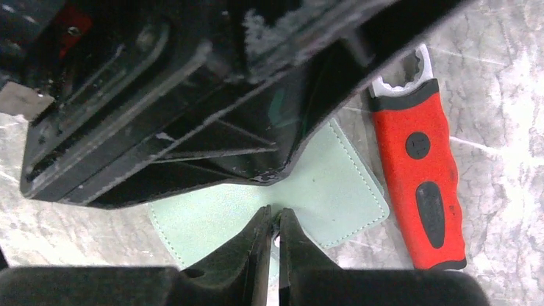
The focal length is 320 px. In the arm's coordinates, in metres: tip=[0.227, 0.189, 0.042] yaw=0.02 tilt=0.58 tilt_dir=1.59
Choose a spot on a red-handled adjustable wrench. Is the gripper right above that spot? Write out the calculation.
Red-handled adjustable wrench: at (419, 167)
Spot straight below the gripper: (278, 190)
Offset right in the image ≈ 0.073 m
Offset up in the image ≈ 0.018 m
Image right, in the arm's axes = (cos(yaw), sin(yaw)) = (cos(0.02), sin(0.02)) = (1.000, 0.020)
Image up, in the arm's axes = (-sin(yaw), cos(yaw)) = (-0.020, 1.000)
Move = offset right · image right + offset up · image up = 0.073 · (1.000, 0.020) + 0.018 · (-0.020, 1.000) = (0.073, 0.019) m
Target = tip + move = (0.227, 0.189) + (0.073, 0.019) = (0.300, 0.208) m
Length of the move = √(0.073² + 0.019²) = 0.075 m
Lined up (within 0.02 m)? 0.075 ≥ 0.02, so no
